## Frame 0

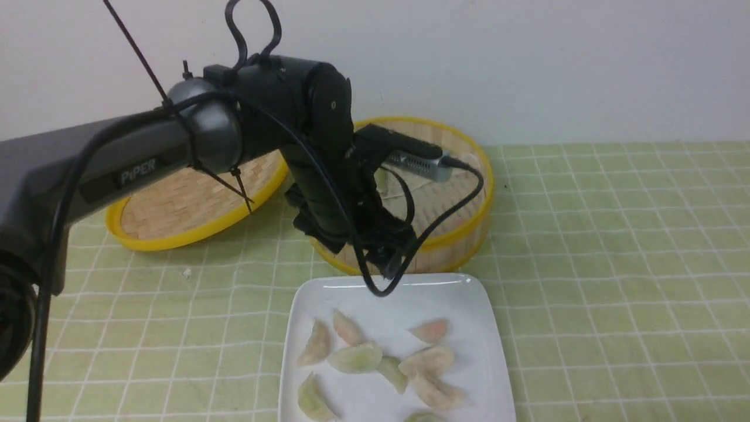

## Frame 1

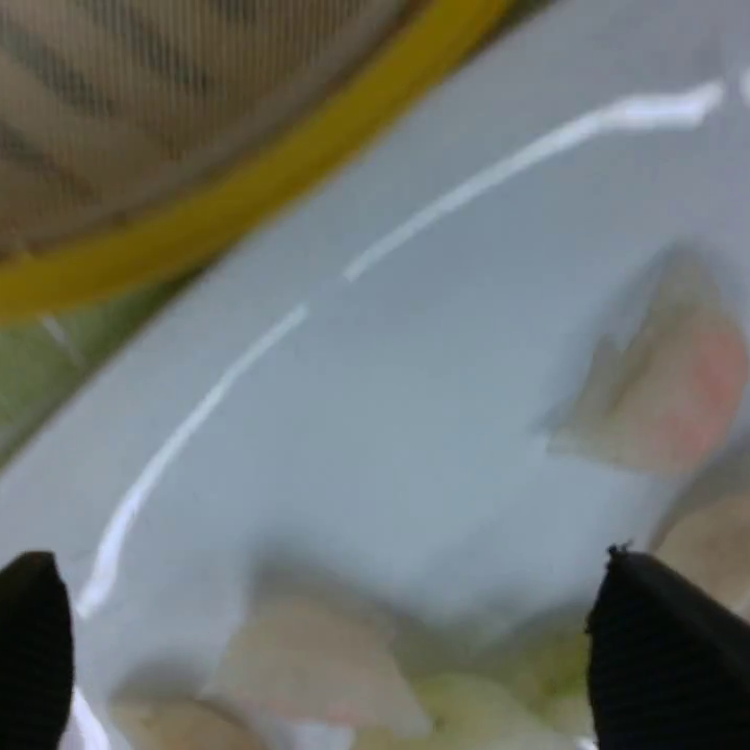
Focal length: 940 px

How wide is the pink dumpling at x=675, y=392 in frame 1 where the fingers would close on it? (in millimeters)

About 34 mm, judging by the image.

